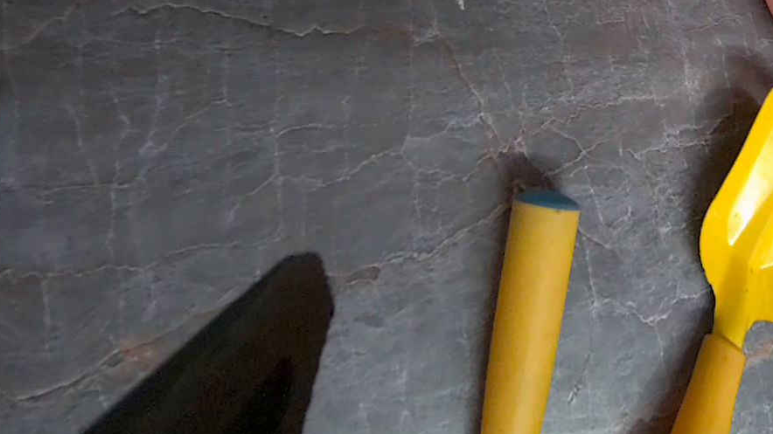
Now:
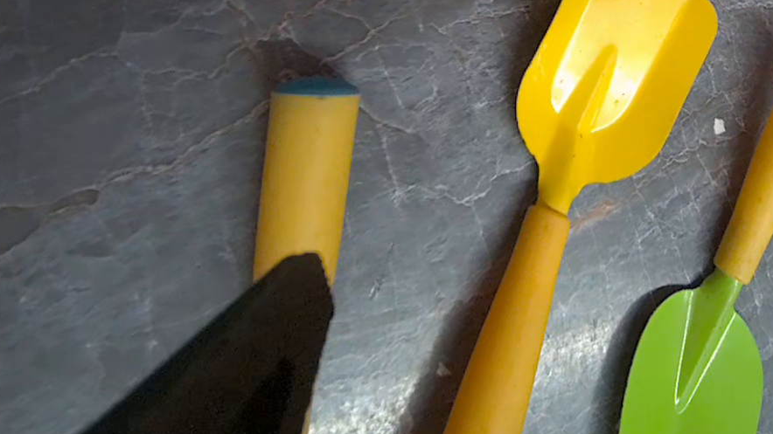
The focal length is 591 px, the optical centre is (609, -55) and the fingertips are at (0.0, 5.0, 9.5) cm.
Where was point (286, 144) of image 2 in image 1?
[522, 249]
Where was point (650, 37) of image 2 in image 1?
out of view
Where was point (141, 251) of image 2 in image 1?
[403, 327]
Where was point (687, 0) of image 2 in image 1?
out of view
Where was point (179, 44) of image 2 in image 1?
[444, 149]
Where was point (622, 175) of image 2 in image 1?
out of view
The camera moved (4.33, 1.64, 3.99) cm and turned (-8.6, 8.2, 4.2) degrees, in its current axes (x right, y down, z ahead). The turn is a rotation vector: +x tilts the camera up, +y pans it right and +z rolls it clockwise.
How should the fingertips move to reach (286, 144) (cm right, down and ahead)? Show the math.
Same point in image 1: (522, 249)
Lens distortion: small
Corrected for the turn = (522, 249) rotated by (8.6, -8.2, -4.2) degrees = (460, 159)
Disparity in x = 460 - 286 = 174 px
Pixels from centre = 460 - 609 = -149 px
Depth = (focal length × move right - pixels from centre × move ahead) / disparity = (591 × 4.33 - (-149) × 3.99) / 174 = (2559.03 - (-594.51)) / 174 = 3153.54 / 174 = 18.1 cm
Right of the camera ≈ -9.8 cm
Down from the camera ≈ 5.8 cm
Offset = (right, down, depth) - fingertips = (-9.8, 5.8, 18.1) - (0.0, 5.0, 9.5) = (-9.8, 0.8, 8.6) cm
Between the fingers? no
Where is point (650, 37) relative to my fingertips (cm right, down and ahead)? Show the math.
Same point in image 1: out of view, so can't triangulate
Depth by eye ≈ 25.3 cm
Right of the camera ≈ 1.7 cm
Down from the camera ≈ 3.7 cm
Offset = (right, down, depth) - fingertips = (1.7, 3.7, 25.3) - (0.0, 5.0, 9.5) = (1.7, -1.3, 15.8) cm
Between the fingers? no
